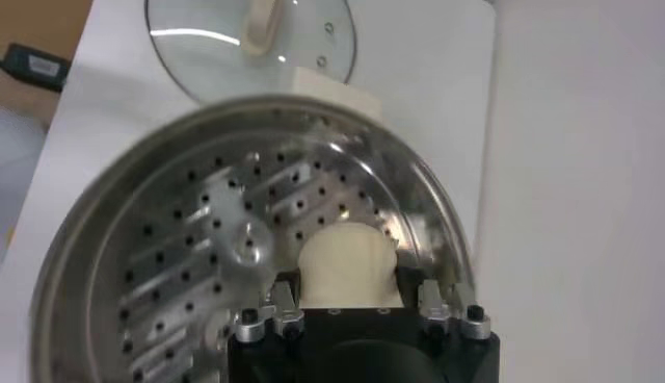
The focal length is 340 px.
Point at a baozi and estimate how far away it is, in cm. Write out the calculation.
Position in the image: (348, 262)
Opposite edges: (298, 266), (396, 264)
Apparent span = √((396 − 298)² + (266 − 264)²) = 98 px
Real span ≈ 6.6 cm
Depth = focal length × real span / apparent span = 340 × 6.6 / 98 = 22.9 cm
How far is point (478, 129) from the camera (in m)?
0.58
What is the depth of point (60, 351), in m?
0.21
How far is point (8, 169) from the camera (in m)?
0.75
